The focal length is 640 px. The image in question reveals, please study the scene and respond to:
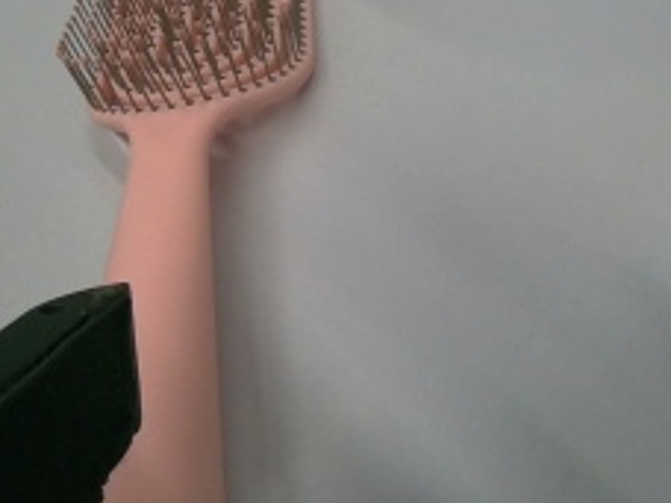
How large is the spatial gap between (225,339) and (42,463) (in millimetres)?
88

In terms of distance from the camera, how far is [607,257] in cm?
14.9

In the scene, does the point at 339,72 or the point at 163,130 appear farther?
the point at 339,72

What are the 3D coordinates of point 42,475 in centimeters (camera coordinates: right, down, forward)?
(-3.0, 2.3, 6.8)

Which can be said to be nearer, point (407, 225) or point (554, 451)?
point (554, 451)

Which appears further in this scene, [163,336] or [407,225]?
[407,225]

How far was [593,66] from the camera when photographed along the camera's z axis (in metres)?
0.18

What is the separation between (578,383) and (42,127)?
0.18 meters

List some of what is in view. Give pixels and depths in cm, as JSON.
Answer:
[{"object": "handle", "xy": [166, 345], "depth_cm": 13.1}]

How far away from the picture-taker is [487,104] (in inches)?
7.18

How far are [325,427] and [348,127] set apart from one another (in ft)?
0.29

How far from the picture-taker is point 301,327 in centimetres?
15.3

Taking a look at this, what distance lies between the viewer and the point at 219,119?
17.2 cm

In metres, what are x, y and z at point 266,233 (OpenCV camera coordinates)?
(-0.018, -0.005, 0.171)

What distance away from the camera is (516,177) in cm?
16.6

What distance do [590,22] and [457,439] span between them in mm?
139

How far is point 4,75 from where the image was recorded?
0.753 ft

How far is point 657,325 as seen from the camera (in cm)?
13.7
